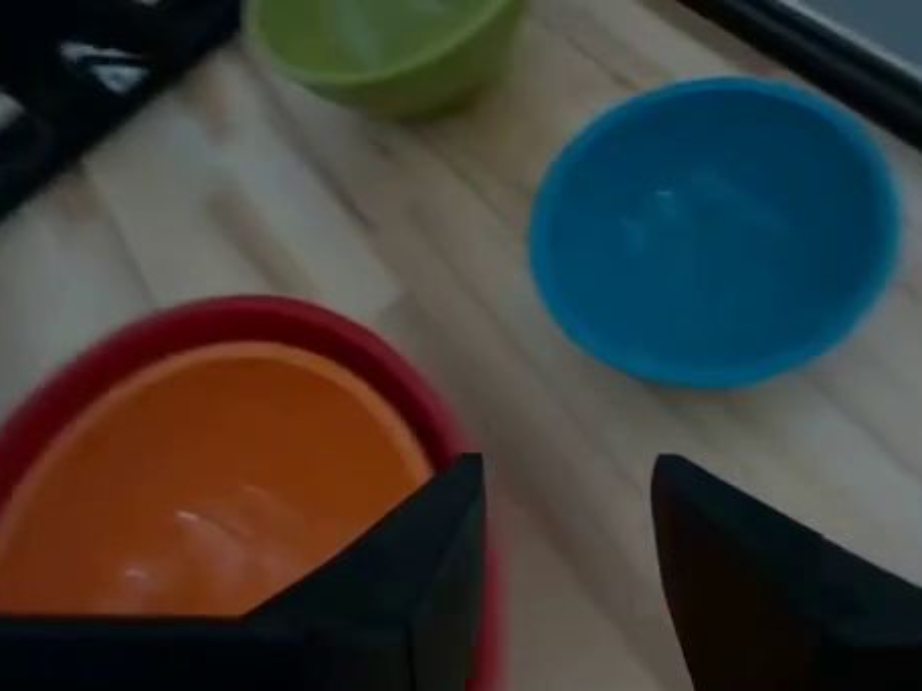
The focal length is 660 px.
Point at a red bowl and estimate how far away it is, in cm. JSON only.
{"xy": [17, 449], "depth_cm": 29.9}
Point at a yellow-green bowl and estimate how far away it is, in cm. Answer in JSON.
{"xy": [381, 41], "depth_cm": 45.7}
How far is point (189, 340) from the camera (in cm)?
29.5
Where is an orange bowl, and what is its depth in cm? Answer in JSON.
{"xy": [185, 496], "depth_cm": 31.2}
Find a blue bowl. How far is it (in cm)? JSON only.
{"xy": [716, 223], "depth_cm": 34.3}
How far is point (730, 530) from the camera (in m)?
0.075
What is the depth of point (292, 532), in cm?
30.7
